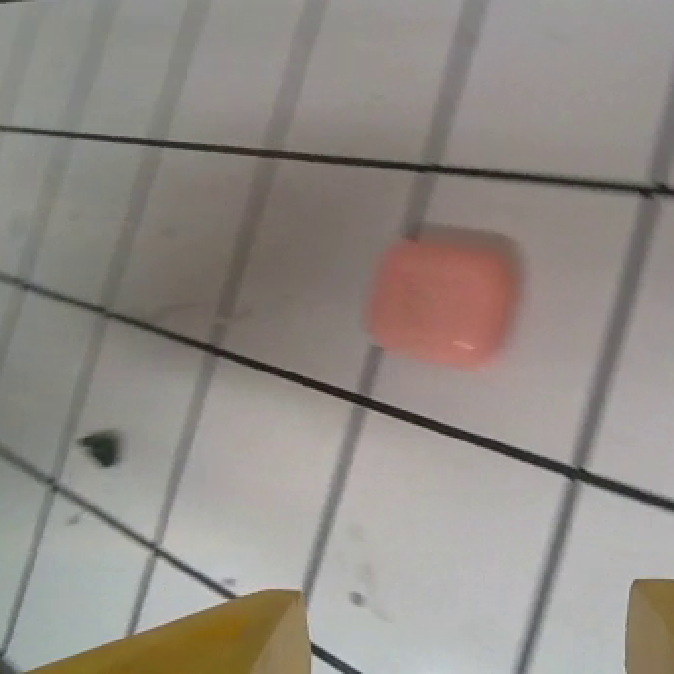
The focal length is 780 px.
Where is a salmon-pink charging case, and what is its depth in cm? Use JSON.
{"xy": [444, 296], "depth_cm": 28.4}
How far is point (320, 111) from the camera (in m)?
0.369
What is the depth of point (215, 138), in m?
0.410
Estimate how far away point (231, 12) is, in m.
0.424
